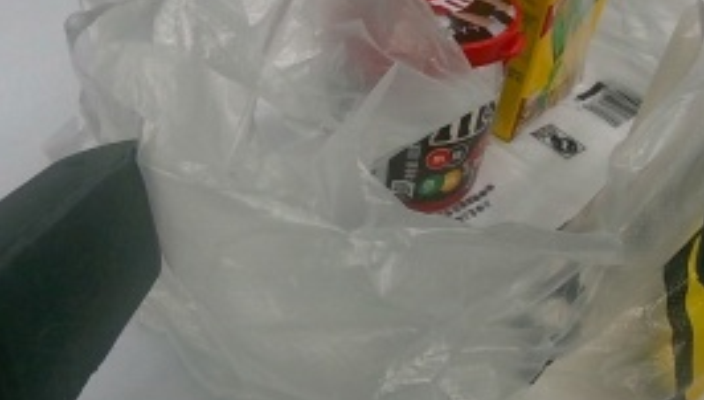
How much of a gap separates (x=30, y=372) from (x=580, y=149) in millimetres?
238

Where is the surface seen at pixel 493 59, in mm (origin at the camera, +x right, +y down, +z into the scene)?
(45, -45, 180)

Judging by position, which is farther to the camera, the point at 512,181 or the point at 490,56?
the point at 512,181

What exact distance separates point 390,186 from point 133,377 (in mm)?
104

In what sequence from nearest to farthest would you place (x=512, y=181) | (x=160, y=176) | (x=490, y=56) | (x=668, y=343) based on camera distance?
(x=160, y=176)
(x=668, y=343)
(x=490, y=56)
(x=512, y=181)

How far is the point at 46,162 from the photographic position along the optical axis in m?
0.234

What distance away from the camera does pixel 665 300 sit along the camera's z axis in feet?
0.473

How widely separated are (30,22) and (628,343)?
0.319 m

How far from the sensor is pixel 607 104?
0.913 feet

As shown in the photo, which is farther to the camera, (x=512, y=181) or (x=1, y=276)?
(x=512, y=181)

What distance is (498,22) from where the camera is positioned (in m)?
0.184

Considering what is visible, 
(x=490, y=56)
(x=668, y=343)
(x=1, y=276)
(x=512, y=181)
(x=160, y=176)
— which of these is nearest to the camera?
(x=1, y=276)

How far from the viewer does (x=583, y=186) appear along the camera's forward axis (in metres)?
0.238

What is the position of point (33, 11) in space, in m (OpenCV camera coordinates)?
(-0.172, -0.102, 0.317)

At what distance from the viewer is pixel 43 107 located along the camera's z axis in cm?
25.9

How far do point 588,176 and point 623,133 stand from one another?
1.62 inches

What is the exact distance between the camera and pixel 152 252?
0.093 m

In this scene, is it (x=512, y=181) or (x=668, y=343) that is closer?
(x=668, y=343)

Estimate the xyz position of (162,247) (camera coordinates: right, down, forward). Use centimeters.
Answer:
(-3.0, 0.8, 9.5)

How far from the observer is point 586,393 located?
0.464 feet

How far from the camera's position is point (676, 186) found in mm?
152

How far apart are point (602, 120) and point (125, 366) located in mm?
228

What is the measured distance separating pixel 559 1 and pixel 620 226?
111mm
